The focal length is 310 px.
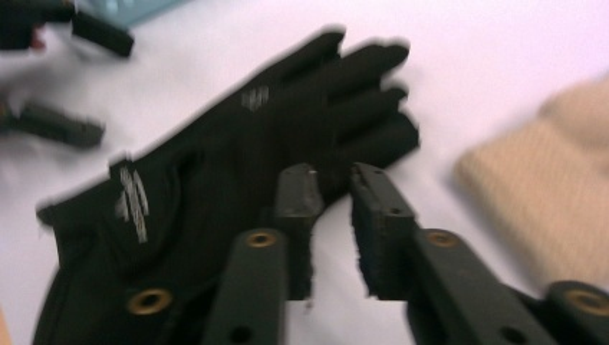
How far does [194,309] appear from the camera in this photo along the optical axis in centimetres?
6.0

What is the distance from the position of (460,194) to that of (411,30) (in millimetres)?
149

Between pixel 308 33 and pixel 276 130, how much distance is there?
0.377 ft

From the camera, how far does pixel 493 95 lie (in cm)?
20.4

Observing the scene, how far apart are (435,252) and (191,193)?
0.143 m

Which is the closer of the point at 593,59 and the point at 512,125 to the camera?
the point at 512,125

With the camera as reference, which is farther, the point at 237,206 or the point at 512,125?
the point at 512,125

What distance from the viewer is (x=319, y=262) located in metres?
0.152

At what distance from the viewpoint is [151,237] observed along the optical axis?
0.533 feet

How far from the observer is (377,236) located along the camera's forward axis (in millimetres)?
73

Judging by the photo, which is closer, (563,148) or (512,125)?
(563,148)

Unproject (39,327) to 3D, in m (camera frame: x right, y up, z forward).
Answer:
(-0.116, -0.068, 0.136)

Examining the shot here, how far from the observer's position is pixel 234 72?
0.772 feet

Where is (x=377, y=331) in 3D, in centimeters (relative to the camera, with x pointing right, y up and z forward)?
(3.1, -6.8, 13.3)

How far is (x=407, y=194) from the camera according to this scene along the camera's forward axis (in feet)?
0.553

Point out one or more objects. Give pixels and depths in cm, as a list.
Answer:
- glove (237,178): 17.6 cm

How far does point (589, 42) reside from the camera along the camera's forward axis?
0.225 metres

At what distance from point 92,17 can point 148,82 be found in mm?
59
